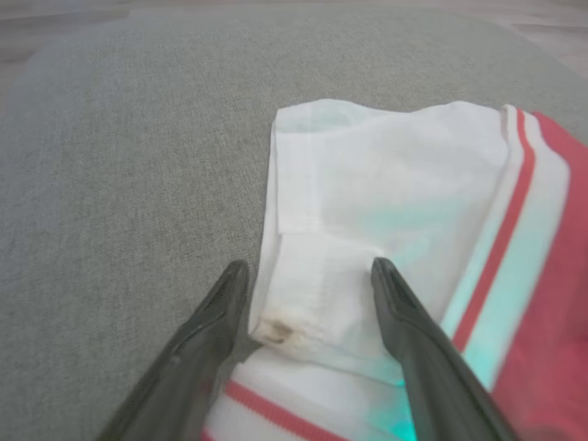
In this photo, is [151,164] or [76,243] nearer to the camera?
[76,243]

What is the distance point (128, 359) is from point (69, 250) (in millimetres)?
56

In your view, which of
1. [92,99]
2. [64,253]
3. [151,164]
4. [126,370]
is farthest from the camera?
[92,99]

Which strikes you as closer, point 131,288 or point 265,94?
point 131,288

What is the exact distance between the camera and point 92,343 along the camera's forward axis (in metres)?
0.108

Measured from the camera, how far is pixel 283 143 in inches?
6.27

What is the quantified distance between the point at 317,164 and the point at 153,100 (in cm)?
10.9

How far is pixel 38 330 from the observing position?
0.110m

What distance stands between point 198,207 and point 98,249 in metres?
0.044

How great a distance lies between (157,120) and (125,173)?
0.132 ft

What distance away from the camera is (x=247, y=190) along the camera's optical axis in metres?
0.146

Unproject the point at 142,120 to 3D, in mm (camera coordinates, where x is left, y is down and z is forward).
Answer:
(84, -55, 175)

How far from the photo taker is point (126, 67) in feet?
0.658

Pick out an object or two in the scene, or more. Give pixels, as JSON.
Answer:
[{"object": "garment", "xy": [378, 182]}]

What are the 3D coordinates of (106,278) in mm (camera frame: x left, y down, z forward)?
(75, 24, 123)

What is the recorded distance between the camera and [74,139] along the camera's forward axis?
0.533ft

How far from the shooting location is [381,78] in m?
0.209

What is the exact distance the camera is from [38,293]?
0.386 feet
